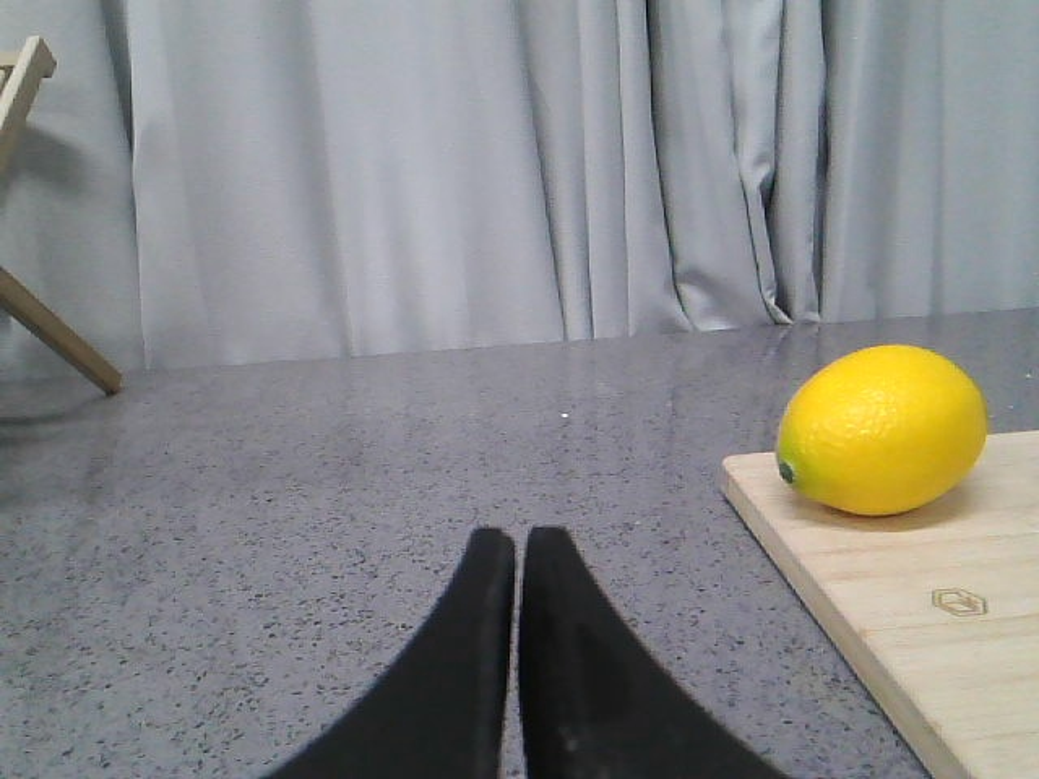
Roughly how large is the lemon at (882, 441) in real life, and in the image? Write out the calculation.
Physical size ~ 6.8 cm
Edges: (882, 346), (882, 515)
Apparent size = 515 - 346 = 169 px
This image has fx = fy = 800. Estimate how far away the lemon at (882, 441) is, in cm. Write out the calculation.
Depth = focal length * physical size / apparent size = 800 * 6.8 / 169 = 32.2 cm
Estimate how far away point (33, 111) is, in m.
0.634
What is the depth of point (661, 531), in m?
0.363
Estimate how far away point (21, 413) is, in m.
0.605
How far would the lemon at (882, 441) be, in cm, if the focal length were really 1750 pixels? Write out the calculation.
Depth = focal length * physical size / apparent size = 1750 * 6.8 / 169 = 70.4 cm
